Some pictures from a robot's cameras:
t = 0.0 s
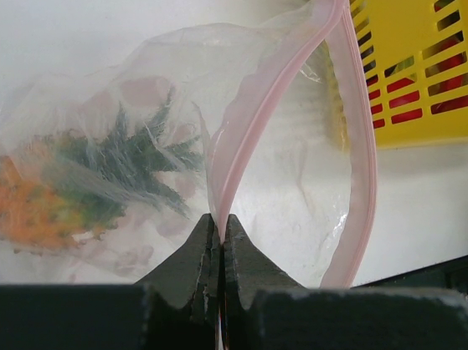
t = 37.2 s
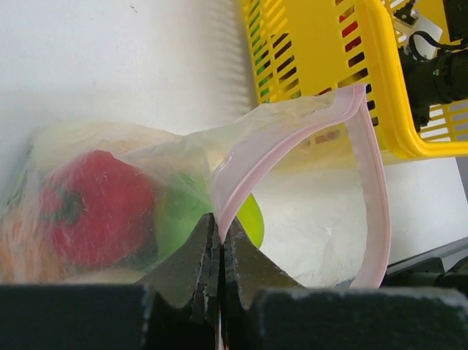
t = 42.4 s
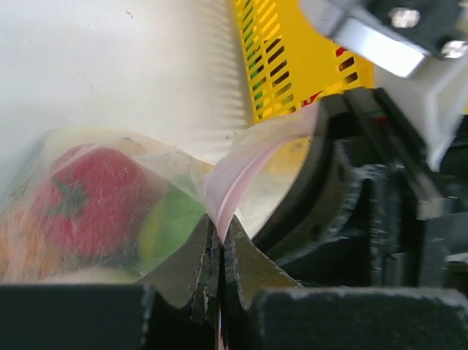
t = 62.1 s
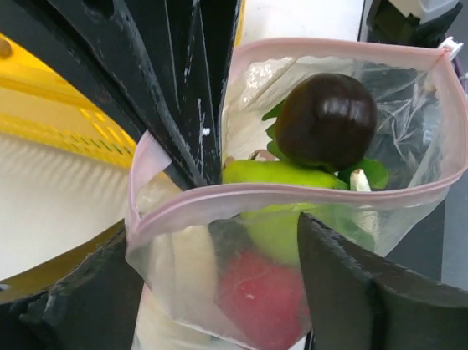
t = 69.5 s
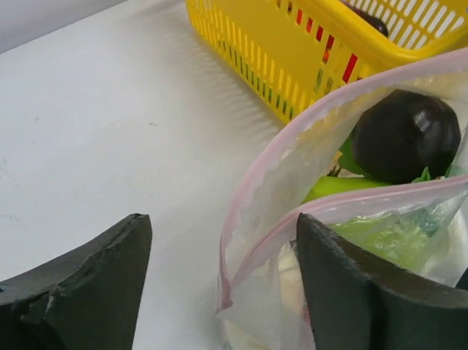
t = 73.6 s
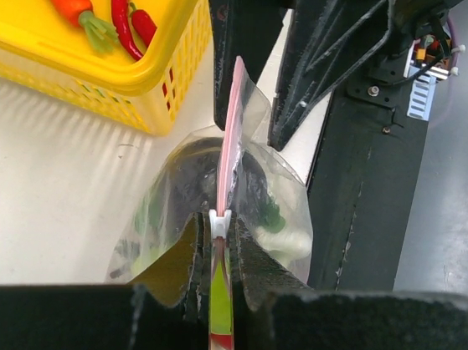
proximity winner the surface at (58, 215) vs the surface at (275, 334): The surface at (275, 334)
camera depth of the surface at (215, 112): 17.5 cm
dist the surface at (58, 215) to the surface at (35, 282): 8.7 cm
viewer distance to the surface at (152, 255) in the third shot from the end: 13.0 cm
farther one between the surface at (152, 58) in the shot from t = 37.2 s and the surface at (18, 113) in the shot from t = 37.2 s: The surface at (152, 58) in the shot from t = 37.2 s
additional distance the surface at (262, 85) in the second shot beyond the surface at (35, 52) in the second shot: 10.4 cm
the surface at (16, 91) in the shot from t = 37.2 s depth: 38.5 cm
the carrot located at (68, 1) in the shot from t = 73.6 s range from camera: 45.2 cm
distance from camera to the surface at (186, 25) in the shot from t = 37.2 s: 49.7 cm
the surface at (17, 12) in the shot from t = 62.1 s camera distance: 7.8 cm
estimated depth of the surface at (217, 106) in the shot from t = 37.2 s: 49.4 cm
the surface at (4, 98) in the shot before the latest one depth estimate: 57.7 cm
